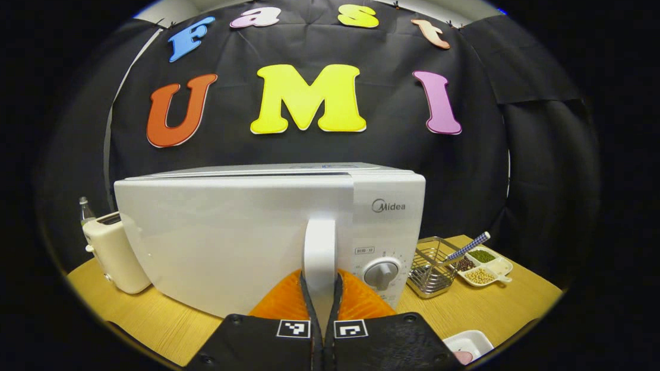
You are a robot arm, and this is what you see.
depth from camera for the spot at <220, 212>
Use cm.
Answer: 13.7
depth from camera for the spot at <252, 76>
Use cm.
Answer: 47.8
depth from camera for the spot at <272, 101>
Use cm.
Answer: 49.4
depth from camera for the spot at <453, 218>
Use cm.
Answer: 56.1
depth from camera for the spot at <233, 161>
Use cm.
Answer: 49.1
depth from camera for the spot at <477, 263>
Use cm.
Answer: 28.5
